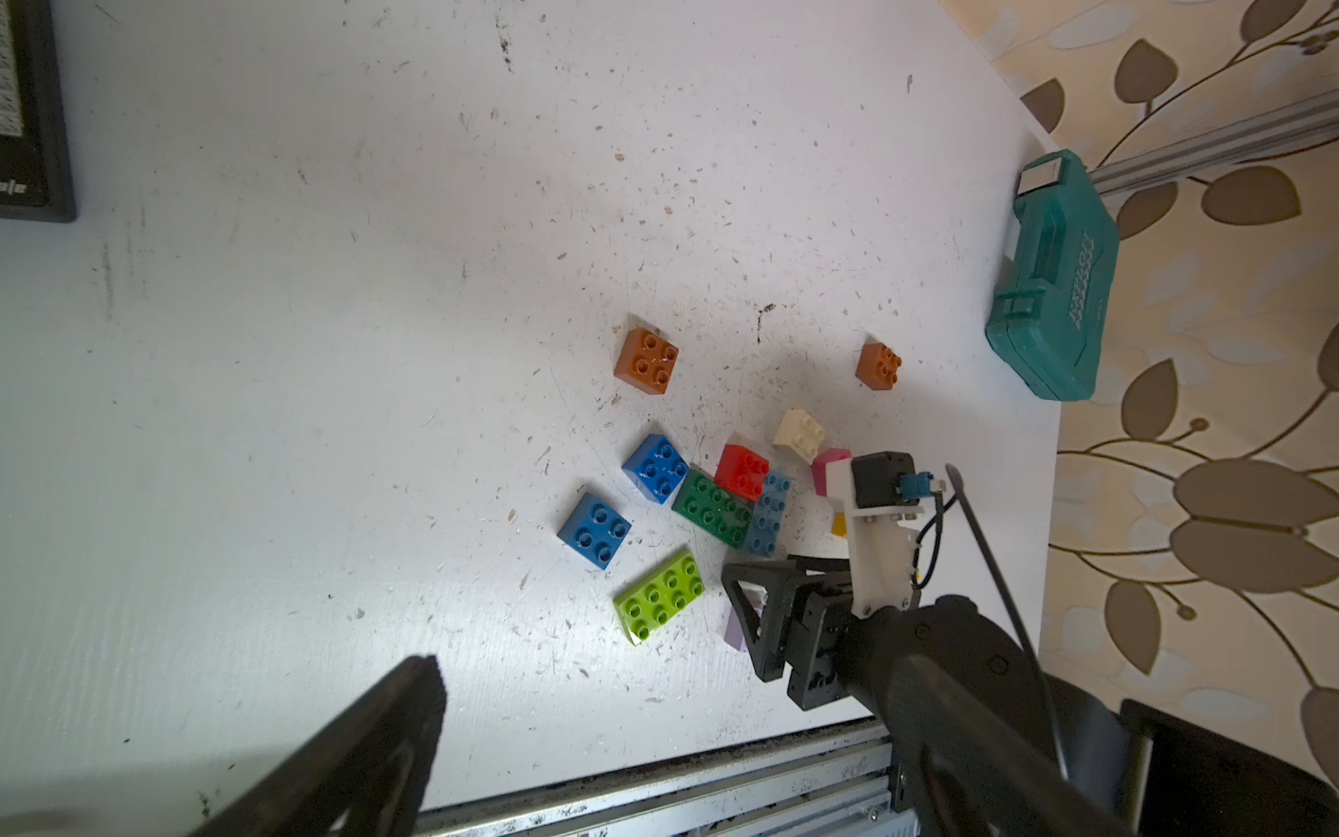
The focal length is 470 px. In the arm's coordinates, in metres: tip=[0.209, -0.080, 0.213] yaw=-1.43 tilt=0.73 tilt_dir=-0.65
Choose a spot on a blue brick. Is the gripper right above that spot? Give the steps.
Blue brick: pixel (593, 530)
Spot straight below the gripper: (476, 521)
Gap right in the picture ≈ 0.063 m
Gap up in the picture ≈ -0.009 m
Picture right, in the arm's axes = (cos(yaw), sin(yaw)) = (cos(-1.43), sin(-1.43)) = (0.140, -0.990)
Picture up, in the arm's axes = (-sin(yaw), cos(yaw)) = (0.990, 0.140)
Move = gap right × picture right + gap up × picture up = 0.063 × (0.140, -0.990) + (-0.009) × (0.990, 0.140) = (0.000, -0.064) m
Target = tip + move = (0.209, -0.080) + (0.000, -0.064) = (0.209, -0.144) m
Length of the move = √(0.000² + (-0.064)²) = 0.064 m
Lined up (within 0.02 m)? 0.064 ≥ 0.02, so no
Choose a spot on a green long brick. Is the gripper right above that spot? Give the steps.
Green long brick: pixel (667, 591)
Spot straight below the gripper: (476, 521)
Gap right in the picture ≈ 0.122 m
Gap up in the picture ≈ -0.056 m
Picture right, in the arm's axes = (cos(yaw), sin(yaw)) = (cos(-1.43), sin(-1.43)) = (0.140, -0.990)
Picture up, in the arm's axes = (-sin(yaw), cos(yaw)) = (0.990, 0.140)
Move = gap right × picture right + gap up × picture up = 0.122 × (0.140, -0.990) + (-0.056) × (0.990, 0.140) = (-0.038, -0.129) m
Target = tip + move = (0.209, -0.080) + (-0.038, -0.129) = (0.171, -0.209) m
Length of the move = √((-0.038)² + (-0.129)²) = 0.134 m
Lined up (within 0.02 m)? 0.134 ≥ 0.02, so no
